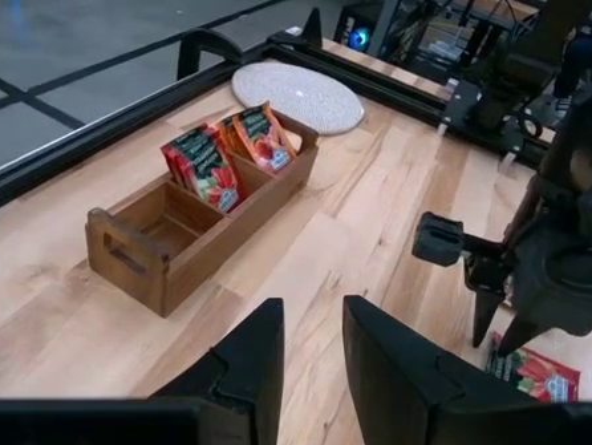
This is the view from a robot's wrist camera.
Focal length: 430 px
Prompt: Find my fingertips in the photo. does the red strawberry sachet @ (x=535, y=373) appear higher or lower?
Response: Lower.

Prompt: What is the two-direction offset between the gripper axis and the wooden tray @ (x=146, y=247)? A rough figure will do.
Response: 98 mm to the left / 46 mm down.

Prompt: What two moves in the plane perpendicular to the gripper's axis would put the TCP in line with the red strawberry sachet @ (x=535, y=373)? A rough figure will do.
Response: 207 mm to the right / 171 mm down.

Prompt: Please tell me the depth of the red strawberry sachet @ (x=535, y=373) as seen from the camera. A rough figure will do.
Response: 360 mm.

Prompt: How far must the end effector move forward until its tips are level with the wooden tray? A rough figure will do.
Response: 173 mm.

